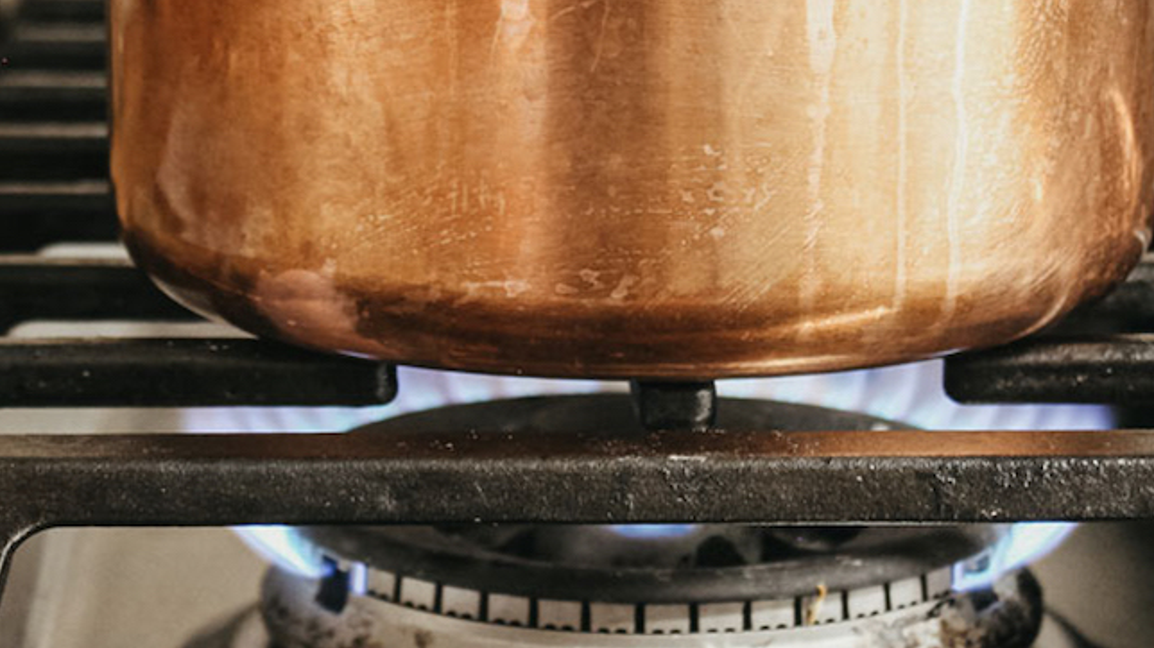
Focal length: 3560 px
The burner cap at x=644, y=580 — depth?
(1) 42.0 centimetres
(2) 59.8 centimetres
2
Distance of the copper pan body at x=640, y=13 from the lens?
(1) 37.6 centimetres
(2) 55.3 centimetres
2
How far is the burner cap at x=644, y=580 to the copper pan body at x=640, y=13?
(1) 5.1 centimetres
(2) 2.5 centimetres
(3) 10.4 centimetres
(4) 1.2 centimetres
3
